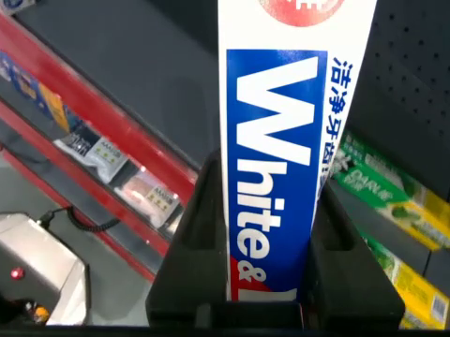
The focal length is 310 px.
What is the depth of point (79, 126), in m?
0.697
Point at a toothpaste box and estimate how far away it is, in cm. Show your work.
Pixel: (367, 173)
Endpoints: (385, 216), (413, 178)
Size in the image = sqrt((413 - 385)^2 + (216 - 178)^2) = 47 px
True size: about 5.5 cm
Distance = focal length * true size / size in the image = 310 * 5.5 / 47 = 36.3 cm
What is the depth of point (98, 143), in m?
0.688
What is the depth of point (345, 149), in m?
0.338
